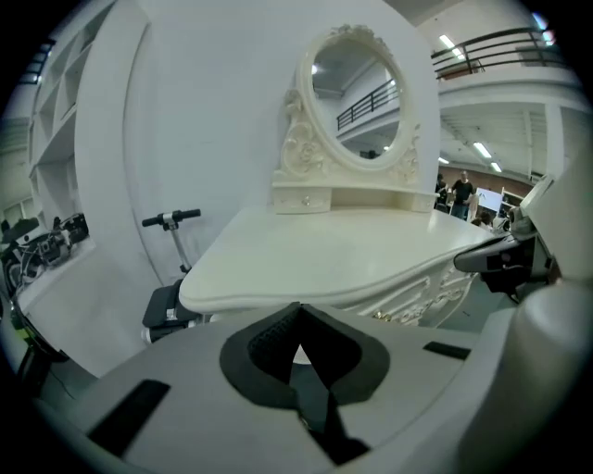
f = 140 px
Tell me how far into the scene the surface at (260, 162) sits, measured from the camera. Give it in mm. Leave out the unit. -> 470
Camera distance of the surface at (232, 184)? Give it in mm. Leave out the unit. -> 480
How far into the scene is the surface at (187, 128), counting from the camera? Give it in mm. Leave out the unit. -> 361
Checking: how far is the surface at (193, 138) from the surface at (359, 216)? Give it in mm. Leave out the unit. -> 652
